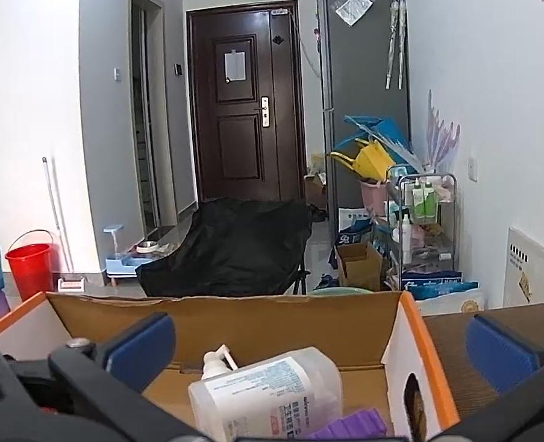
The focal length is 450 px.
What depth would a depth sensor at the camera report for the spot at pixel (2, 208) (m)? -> 2.63 m
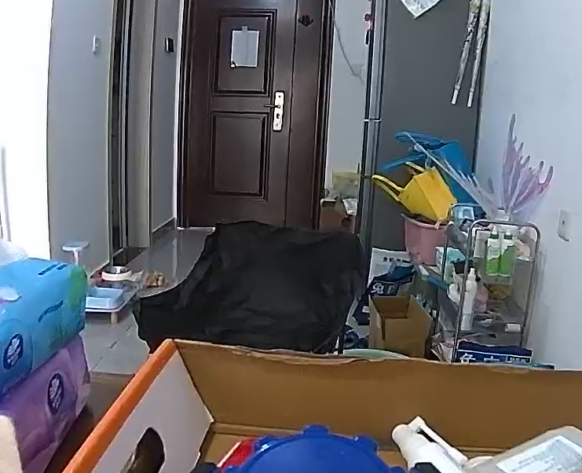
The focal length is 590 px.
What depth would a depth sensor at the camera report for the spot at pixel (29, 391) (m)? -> 0.34 m
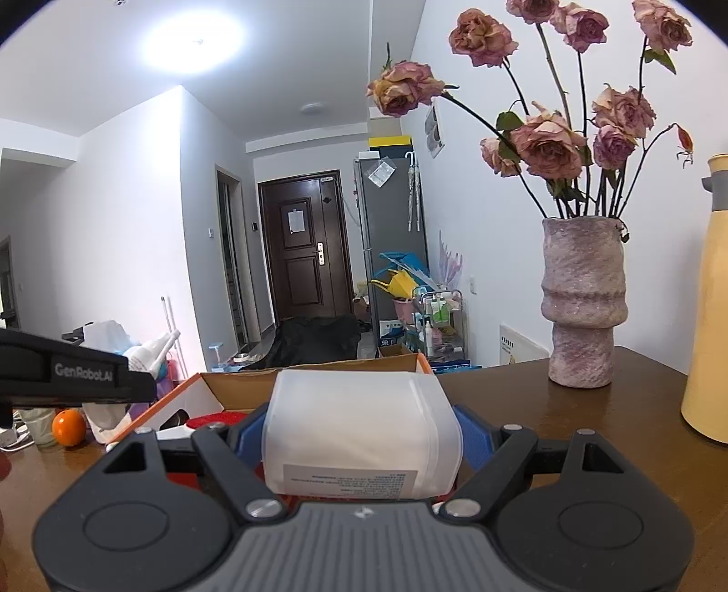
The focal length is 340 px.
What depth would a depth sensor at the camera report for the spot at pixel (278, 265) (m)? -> 4.63 m
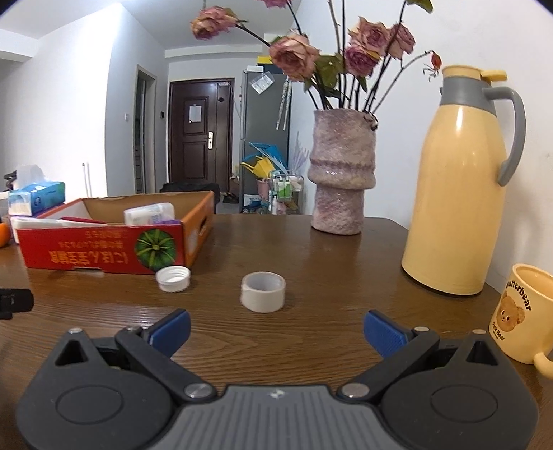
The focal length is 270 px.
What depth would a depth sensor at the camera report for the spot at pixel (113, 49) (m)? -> 2.06 m
